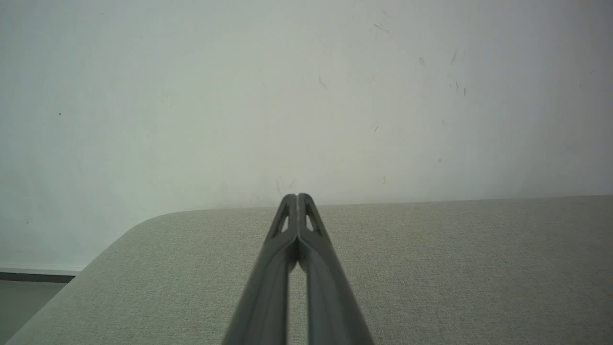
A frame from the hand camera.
In this image, the depth of the surface at (471, 171) is roughly 22.2 inches.
The z-distance from the camera to the surface at (434, 285) is 10.2 inches.
The surface at (431, 59) lies at roughly 18.2 inches from the camera.
The distance separating the surface at (471, 171) and the surface at (434, 285) is roughly 16.4 inches.
Measured from the camera, the surface at (447, 191) is 23.2 inches away.
